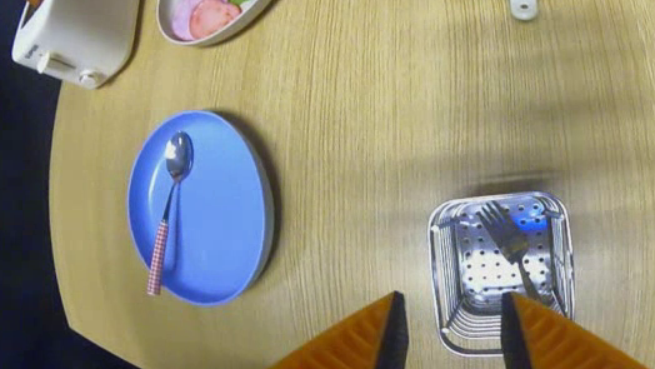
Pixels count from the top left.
<question>Depth to the spot at pixel (566,197), please.
Options: 44 centimeters | 25 centimeters</question>
<answer>25 centimeters</answer>
<question>Distance of the spot at pixel (303,258) from the lens?
Options: 84 centimeters | 35 centimeters | 54 centimeters</question>
<answer>35 centimeters</answer>
<question>Depth of the spot at pixel (615,118) from the viewer?
Options: 48 centimeters | 23 centimeters</question>
<answer>23 centimeters</answer>
